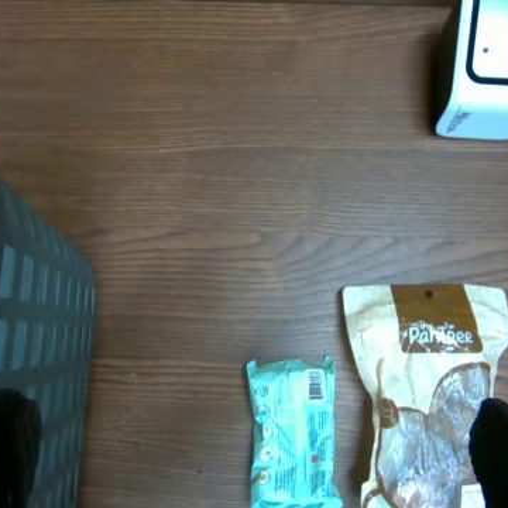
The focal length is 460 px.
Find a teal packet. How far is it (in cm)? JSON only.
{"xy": [292, 385], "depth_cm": 39.6}
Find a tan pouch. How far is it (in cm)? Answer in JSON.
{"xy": [429, 332], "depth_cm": 39.1}
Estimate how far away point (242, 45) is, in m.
0.48
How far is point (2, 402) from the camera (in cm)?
8.6
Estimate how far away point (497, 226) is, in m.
0.44
